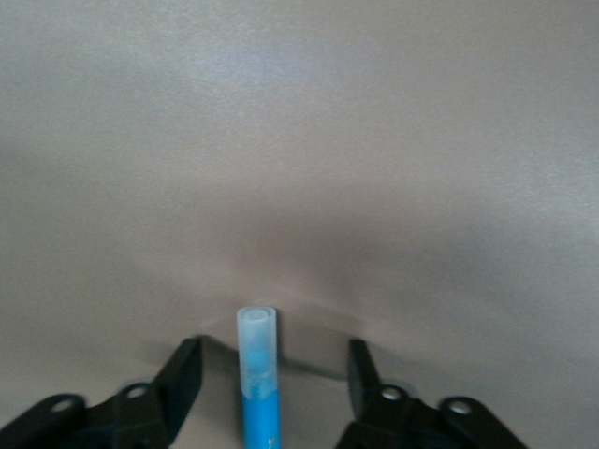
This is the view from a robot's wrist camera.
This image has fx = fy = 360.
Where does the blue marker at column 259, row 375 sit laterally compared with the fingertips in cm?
Left by 0.7 centimeters.
